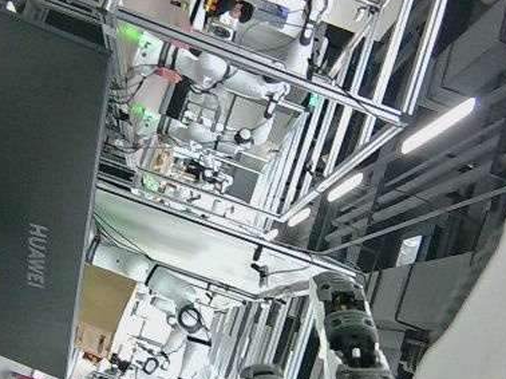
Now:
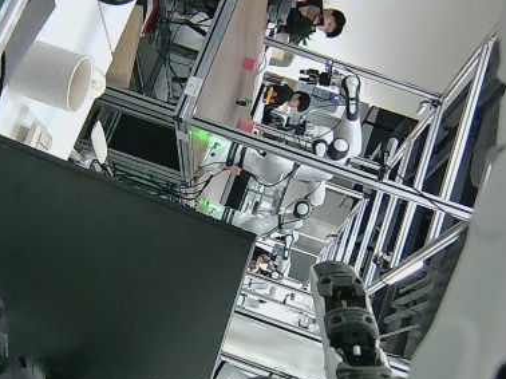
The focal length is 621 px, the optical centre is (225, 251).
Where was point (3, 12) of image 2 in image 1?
out of view
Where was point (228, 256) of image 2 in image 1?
[88, 74]
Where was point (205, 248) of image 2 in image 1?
[65, 66]
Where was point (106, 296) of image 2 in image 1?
out of view
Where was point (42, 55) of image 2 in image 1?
out of view
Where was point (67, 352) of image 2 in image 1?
out of view
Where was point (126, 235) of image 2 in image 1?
out of view
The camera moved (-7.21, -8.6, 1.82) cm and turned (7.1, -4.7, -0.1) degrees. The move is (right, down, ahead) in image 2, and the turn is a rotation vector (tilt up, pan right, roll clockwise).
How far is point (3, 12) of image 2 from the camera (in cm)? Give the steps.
In image 1: out of view, so can't triangulate
Estimated depth ≈ 27.2 cm
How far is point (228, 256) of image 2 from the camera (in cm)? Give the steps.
In image 1: (88, 74)
Lens distortion: small
Without the rotation = (88, 74) rotated by (-7.1, 4.7, 0.1) degrees = (144, 157)
Shift in y = 157 − 256 = -99 px
Pixels from centre = 157 − 251 = -94 px
Depth = (focal length × move down − pixels from centre × move ahead) ÷ shift = (621 × (-8.6) − (-94) × 1.82) ÷ (-99) = (-5340.6 − (-171.08)) ÷ (-99) = -5169.52 ÷ (-99) = 52.2 cm
